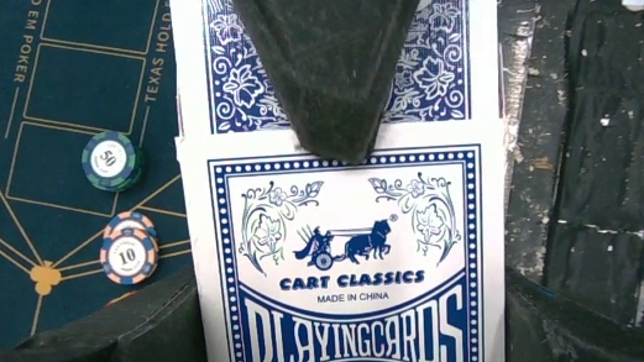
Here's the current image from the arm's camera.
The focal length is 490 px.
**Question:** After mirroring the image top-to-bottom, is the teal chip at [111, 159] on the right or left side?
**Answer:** Left

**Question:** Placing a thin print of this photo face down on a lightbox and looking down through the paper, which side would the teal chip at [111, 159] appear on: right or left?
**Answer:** Right

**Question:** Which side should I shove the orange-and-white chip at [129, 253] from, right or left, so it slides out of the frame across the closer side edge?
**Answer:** Right

